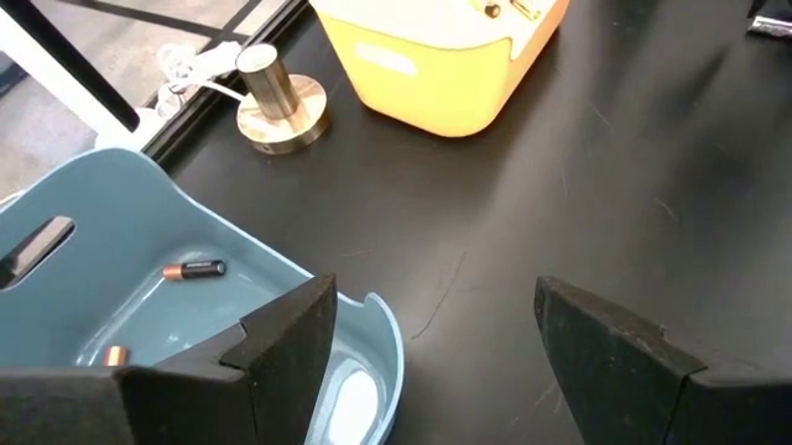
What vertical correction in the tool frame aligns the tool tip with the blue bin at 92,302?
[a] up by 12cm
[b] down by 12cm
[b] down by 12cm
What vertical correction in the tool frame aligns the tool tip with the yellow bin at 436,57?
[a] down by 7cm
[b] up by 7cm
[b] up by 7cm
Estimate depth: the dark battery at 202,270.
[a] 10cm
[b] 35cm
[c] 6cm
[d] 19cm
[b] 35cm
For alignment with the blue bin at 92,302, what lateral step should the arm take?
[a] right by 27cm
[b] left by 27cm
[b] left by 27cm
Suppose you drive the end effector forward by 40cm. Would you still come up short of the yellow bin at 436,57?
[a] Yes
[b] No
[b] No
